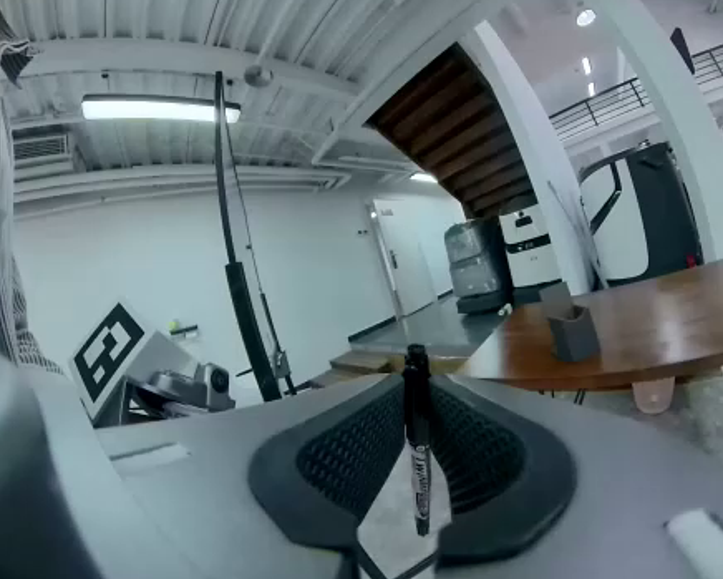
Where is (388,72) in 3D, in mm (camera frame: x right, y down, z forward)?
(141, -1759, 1585)

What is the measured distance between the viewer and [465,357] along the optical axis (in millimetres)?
1756

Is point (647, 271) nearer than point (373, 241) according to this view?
Yes

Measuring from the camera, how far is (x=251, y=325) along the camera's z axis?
0.535 meters

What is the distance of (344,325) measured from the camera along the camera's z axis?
3.452 metres

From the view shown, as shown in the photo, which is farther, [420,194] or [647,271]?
[420,194]

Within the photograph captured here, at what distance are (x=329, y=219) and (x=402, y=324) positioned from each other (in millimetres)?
1815

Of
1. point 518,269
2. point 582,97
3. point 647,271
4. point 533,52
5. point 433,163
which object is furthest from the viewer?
point 582,97

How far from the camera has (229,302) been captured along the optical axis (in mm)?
2755

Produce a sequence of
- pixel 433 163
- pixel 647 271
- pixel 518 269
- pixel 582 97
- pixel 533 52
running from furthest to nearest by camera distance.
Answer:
pixel 582 97, pixel 533 52, pixel 433 163, pixel 518 269, pixel 647 271

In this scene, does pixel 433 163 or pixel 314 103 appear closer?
pixel 314 103

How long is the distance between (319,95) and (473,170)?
2.013 meters

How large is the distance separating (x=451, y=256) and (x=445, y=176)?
1.058 m

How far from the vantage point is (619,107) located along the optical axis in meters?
2.829

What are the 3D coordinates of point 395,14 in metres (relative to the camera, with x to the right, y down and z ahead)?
(0.131, -2.029, 1.199)

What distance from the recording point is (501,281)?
2.390 meters

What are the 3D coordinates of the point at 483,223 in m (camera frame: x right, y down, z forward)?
(1.309, -0.702, 2.422)

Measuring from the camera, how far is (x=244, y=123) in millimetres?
2099

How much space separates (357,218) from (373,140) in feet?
4.393

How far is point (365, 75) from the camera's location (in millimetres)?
1823

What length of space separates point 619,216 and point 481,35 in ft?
5.418

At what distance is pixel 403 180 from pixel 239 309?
14.574 feet

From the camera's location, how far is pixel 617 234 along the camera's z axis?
1038 mm
